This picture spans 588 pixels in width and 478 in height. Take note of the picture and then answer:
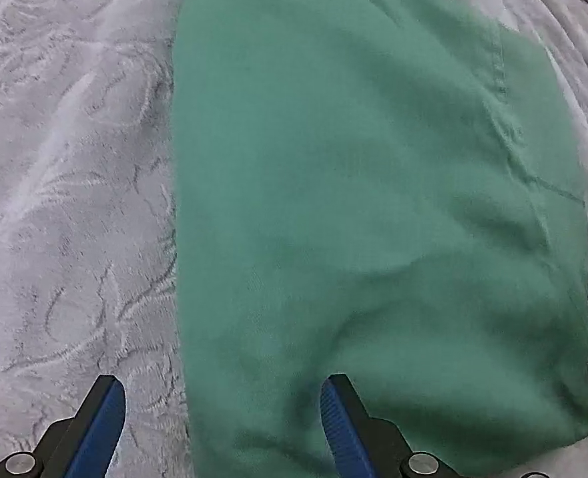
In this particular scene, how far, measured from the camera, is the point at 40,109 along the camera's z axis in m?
0.197

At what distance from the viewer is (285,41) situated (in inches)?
7.67

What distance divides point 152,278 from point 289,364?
3.25 inches

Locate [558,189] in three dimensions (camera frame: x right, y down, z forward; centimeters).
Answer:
(16.2, -3.3, 21.5)

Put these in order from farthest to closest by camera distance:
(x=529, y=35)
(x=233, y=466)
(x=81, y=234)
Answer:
(x=529, y=35) > (x=81, y=234) > (x=233, y=466)

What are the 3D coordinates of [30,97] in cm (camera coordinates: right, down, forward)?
(-14.7, -8.7, 19.7)

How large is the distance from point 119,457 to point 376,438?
0.143 meters

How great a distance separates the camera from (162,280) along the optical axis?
19.3cm

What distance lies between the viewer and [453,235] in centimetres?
19.3

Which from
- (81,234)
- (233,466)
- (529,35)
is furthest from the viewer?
(529,35)

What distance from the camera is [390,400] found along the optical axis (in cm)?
16.4

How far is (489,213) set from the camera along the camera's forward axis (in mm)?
201

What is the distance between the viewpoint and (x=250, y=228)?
0.170m

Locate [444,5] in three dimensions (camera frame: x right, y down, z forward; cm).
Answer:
(10.8, -15.7, 23.8)

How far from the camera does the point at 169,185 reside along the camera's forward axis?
20.6cm

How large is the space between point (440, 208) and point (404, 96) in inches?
2.32

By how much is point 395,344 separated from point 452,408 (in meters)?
0.044

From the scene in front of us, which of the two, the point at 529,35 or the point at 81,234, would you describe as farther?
the point at 529,35

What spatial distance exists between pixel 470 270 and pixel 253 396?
11.9 cm

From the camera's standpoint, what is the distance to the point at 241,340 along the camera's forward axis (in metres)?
0.155

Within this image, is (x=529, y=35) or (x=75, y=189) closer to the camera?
(x=75, y=189)

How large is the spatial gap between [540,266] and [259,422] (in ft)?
0.575

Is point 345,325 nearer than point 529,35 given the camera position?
Yes
